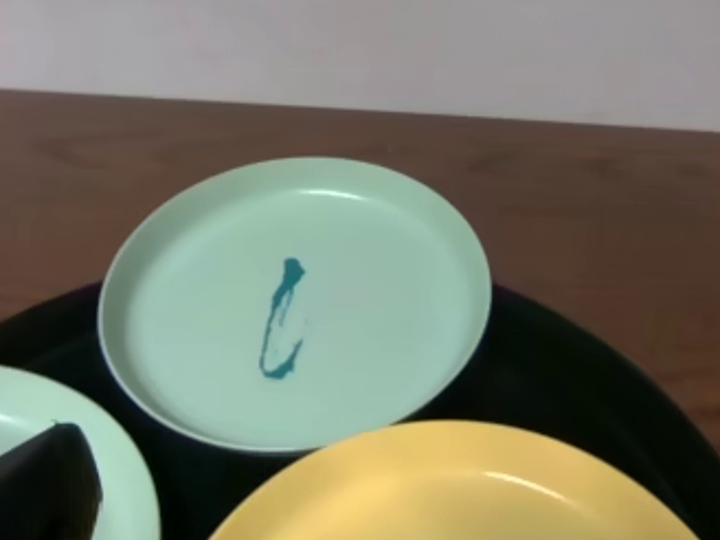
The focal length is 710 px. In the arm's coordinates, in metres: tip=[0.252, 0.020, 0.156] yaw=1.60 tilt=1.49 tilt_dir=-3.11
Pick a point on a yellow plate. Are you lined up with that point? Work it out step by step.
Yellow plate: pixel (455, 499)
Where the gripper would land if it went straight down: below the picture
Gap right in the picture ~ 0.016 m
Gap up in the picture ~ 0.116 m
Picture right, in the arm's axes = (cos(yaw), sin(yaw)) = (cos(1.60), sin(1.60)) = (-0.029, 1.000)
Picture up, in the arm's axes = (-sin(yaw), cos(yaw)) = (-1.000, -0.029)
Move = gap right * picture right + gap up * picture up = 0.016 * (-0.029, 1.000) + 0.116 * (-1.000, -0.029) = (-0.116, 0.013) m
New position = tip + move = (0.252, 0.020) + (-0.116, 0.013) = (0.136, 0.033) m
Distance to move = sqrt((-0.116)**2 + 0.013**2) = 0.117 m
Lined up (within 0.02 m)? 0.117 >= 0.02, so no
